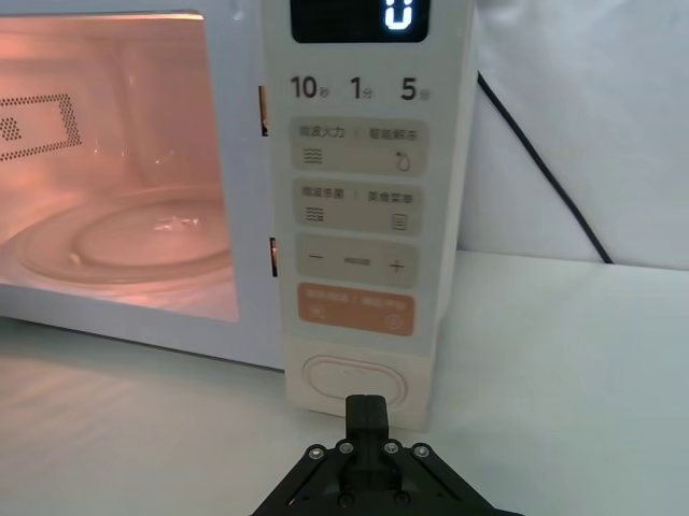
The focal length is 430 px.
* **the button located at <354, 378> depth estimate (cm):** 23
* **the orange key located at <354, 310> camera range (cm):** 21
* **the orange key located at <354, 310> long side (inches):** 2
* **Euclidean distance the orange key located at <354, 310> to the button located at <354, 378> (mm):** 45
